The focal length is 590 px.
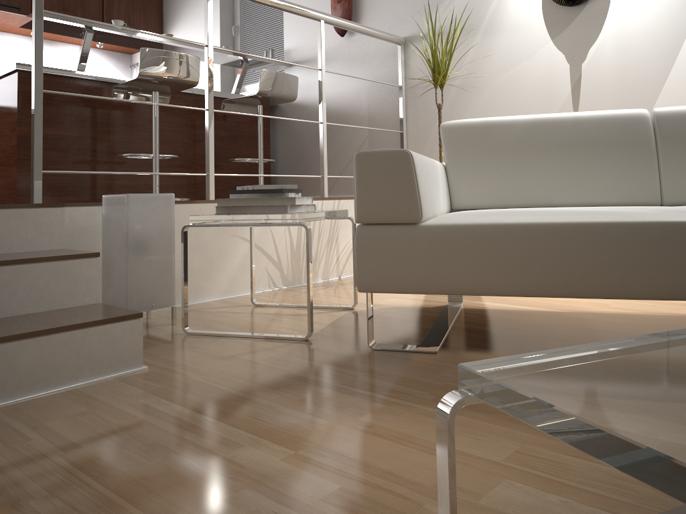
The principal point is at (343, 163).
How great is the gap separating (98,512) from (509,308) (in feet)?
5.75

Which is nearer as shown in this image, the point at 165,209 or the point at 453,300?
the point at 165,209

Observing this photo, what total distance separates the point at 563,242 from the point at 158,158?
2576 mm

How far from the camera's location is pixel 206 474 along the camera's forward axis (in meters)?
0.96

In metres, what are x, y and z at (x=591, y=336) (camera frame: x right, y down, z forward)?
(0.77, 0.54, 1.81)

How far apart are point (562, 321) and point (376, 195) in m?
0.93

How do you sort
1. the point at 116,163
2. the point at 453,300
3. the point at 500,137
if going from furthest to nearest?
1. the point at 116,163
2. the point at 453,300
3. the point at 500,137

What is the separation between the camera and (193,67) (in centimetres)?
342

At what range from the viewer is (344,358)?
5.37 feet

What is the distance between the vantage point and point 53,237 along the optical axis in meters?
1.90

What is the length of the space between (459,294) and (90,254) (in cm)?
108

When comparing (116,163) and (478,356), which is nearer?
(478,356)

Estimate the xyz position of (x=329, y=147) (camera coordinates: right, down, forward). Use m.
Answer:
(-0.10, -0.11, 4.30)

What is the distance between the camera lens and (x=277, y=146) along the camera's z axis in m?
4.69

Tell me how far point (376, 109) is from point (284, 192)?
6.92 feet

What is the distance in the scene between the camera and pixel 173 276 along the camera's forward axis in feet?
7.03

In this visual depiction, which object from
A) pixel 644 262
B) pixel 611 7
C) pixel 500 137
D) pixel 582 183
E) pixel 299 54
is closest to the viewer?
pixel 644 262

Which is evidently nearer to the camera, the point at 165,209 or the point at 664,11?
the point at 165,209

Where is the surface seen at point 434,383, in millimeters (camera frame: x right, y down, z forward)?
(218, 526, 1397)

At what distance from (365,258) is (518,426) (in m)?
0.60

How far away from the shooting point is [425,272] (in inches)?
60.7

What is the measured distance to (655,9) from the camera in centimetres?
286

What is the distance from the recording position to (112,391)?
1.40 metres
